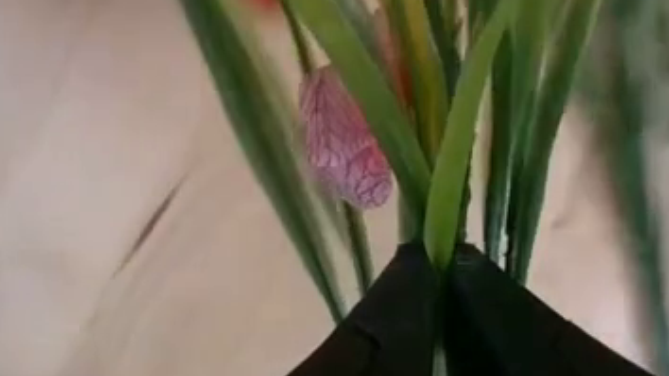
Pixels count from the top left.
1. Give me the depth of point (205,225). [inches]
Approximately 8.4 inches
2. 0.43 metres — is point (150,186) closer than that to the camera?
Yes
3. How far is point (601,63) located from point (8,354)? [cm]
Approximately 25.0 centimetres
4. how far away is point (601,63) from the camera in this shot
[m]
Approximately 0.257 metres
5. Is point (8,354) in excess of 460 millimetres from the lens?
No
